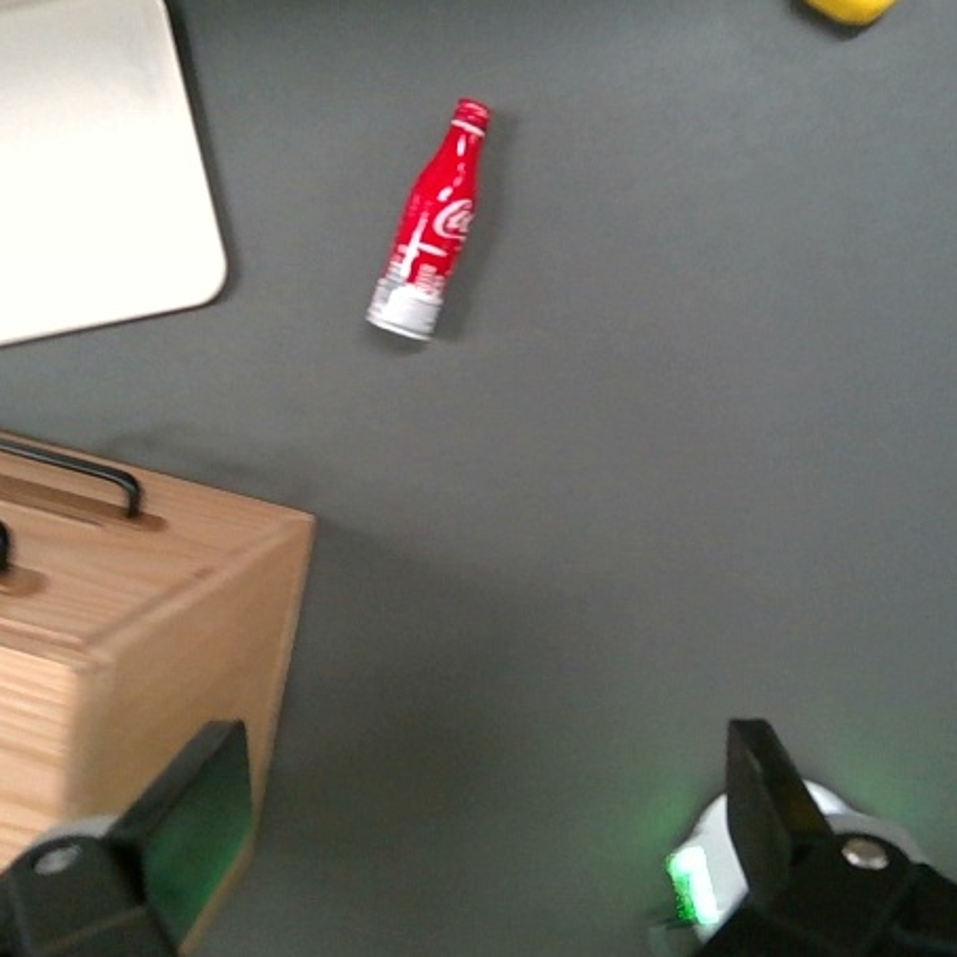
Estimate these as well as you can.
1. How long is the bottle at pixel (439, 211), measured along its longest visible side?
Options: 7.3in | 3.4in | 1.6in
7.3in
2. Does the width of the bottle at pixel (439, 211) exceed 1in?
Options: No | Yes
Yes
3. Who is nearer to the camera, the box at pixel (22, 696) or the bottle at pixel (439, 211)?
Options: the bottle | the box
the box
